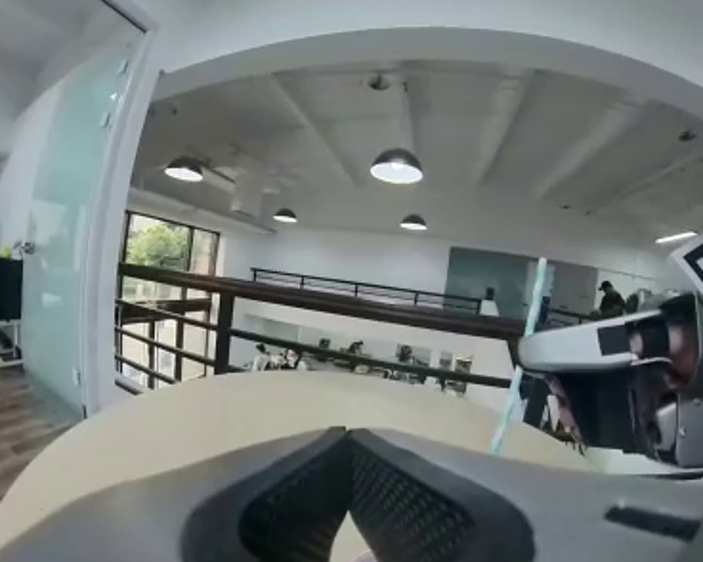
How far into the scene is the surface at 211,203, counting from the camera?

The z-distance from the camera to the surface at 211,203 is 16.0 ft.

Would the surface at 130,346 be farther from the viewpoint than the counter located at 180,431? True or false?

true

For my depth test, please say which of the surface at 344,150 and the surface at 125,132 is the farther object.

Between the surface at 344,150 and the surface at 125,132, the greater distance from the camera belongs to the surface at 344,150.

